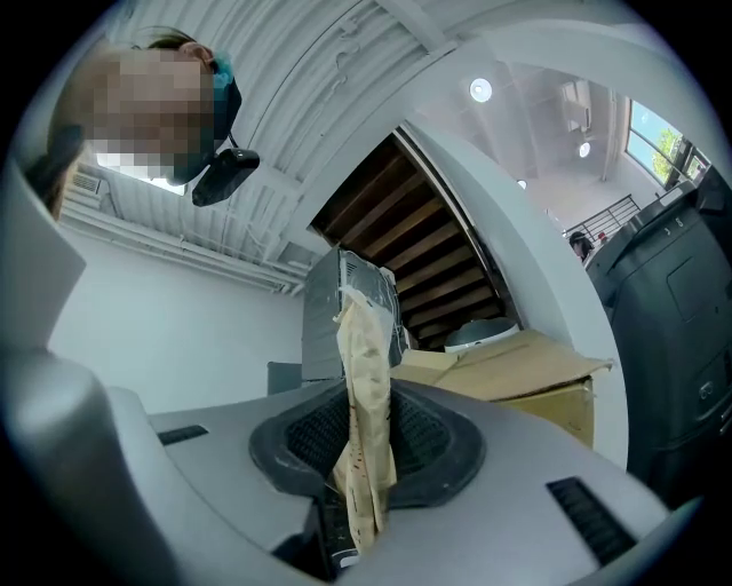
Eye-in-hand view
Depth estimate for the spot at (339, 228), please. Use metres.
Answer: Approximately 1.869 m
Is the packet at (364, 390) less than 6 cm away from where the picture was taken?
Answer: No
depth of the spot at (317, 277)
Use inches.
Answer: Approximately 48.5 in
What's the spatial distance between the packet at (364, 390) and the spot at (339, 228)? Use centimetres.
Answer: Approximately 198.0 cm
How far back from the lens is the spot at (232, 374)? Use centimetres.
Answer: Approximately 176.0 cm
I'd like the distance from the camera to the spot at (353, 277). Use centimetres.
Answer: Approximately 109.0 cm
